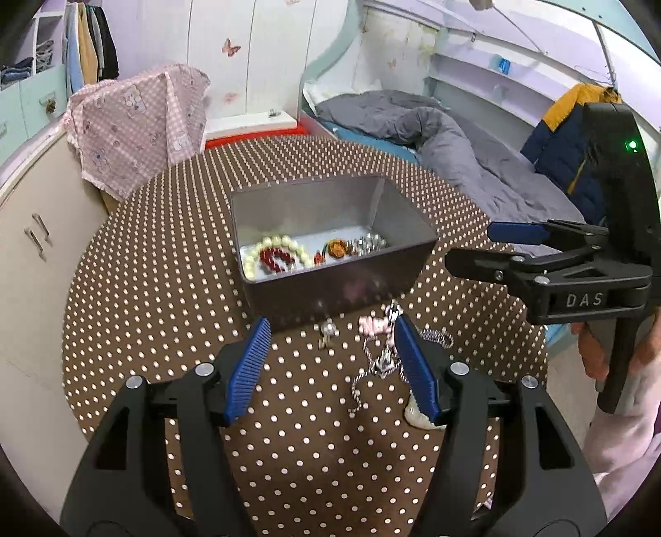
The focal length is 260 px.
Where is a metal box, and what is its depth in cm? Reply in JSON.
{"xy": [313, 211], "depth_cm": 23.6}
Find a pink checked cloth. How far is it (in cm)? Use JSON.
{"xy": [134, 127], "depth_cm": 65.4}
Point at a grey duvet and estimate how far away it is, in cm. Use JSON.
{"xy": [462, 153], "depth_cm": 82.5}
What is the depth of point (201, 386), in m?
0.063
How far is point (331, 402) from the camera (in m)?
0.154
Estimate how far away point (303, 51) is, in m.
1.279
